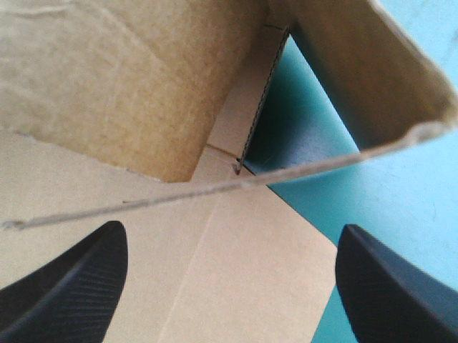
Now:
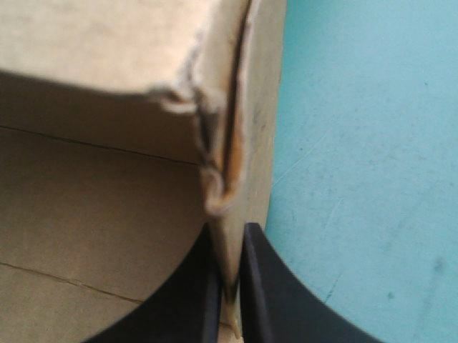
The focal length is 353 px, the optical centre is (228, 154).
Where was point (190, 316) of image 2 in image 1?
on the gripper
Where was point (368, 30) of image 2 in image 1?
out of view
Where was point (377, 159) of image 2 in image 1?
out of view
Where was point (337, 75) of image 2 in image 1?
out of view
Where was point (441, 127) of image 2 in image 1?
out of view
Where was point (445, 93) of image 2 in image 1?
out of view
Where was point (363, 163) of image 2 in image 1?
out of view
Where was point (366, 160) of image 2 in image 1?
out of view
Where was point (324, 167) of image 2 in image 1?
out of view
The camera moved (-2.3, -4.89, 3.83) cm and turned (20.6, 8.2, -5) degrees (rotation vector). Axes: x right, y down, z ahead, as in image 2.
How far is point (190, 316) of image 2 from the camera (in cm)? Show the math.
Match in image 1: it moves with the camera, so can't triangulate
Estimated depth ≈ 6.7 cm
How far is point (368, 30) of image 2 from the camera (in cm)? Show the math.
Match in image 1: out of view, so can't triangulate
Estimated depth ≈ 32.9 cm
